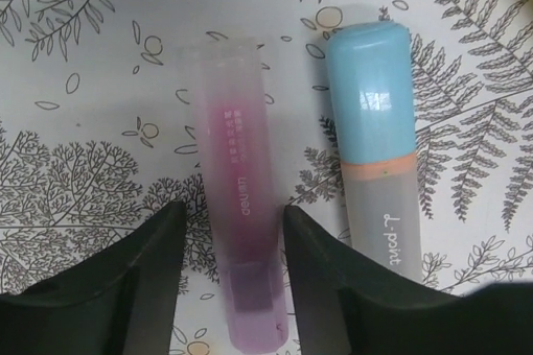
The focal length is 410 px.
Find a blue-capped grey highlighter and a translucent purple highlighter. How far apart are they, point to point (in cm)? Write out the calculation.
Blue-capped grey highlighter: pixel (376, 161), depth ≈ 12.6 cm
Translucent purple highlighter: pixel (244, 244), depth ≈ 14.1 cm
Offset across the image ≈ 5.0 cm
Depth offset = 14.1 - 12.6 = 1.5 cm
Total distance = √(offset across the image² + depth offset²) = √(5.0² + 1.5²) = 5.2 cm
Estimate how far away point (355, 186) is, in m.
0.13
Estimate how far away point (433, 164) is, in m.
0.14
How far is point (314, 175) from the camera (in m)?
0.15
